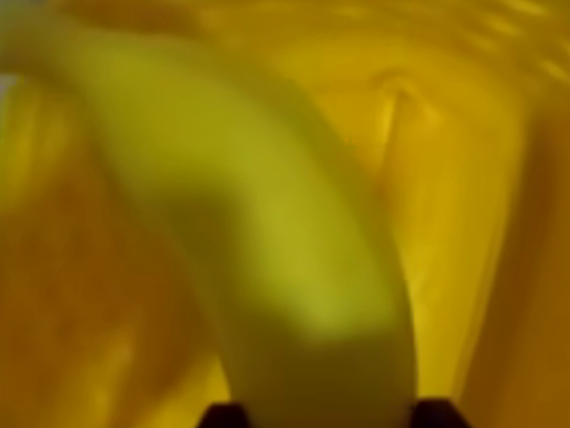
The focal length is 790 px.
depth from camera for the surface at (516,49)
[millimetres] 250mm.
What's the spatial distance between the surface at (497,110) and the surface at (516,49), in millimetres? 29mm.
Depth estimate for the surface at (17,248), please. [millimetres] 216mm.
